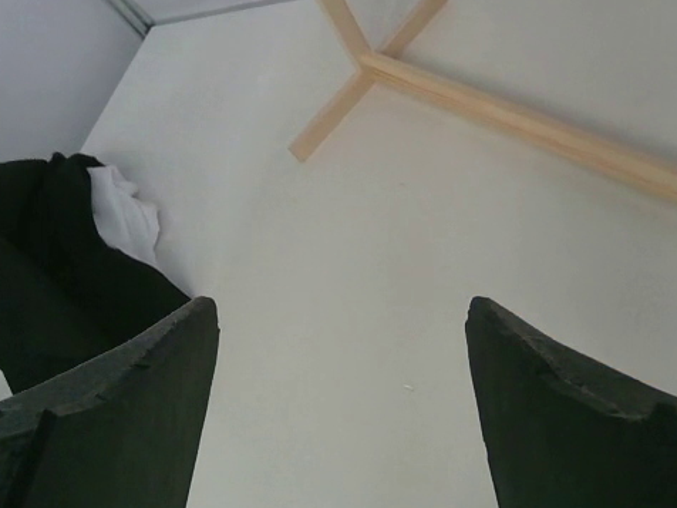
**Question:** Is the camera closer to pixel (270, 345) than to pixel (340, 96)? Write 1 for yes and 0 for no.
**Answer:** 1

**Question:** Depth-wise, the table at (343, 308) or pixel (519, 497): which comes first?
**Answer:** pixel (519, 497)

**Question:** How far is pixel (196, 19) from where the picture was taken in cm? Leave out the unit.
**Answer:** 93.4

**Question:** Give me the range from the camera to pixel (470, 470). I need it in cm. Leave out the unit.
**Answer:** 41.8

**Question:** Pixel (364, 249) is how far from the camera in cm? Leave out the unit.
**Answer:** 55.5

**Question:** Find the depth of pixel (548, 265). I need it in cm. Leave out the unit.
**Answer:** 46.3

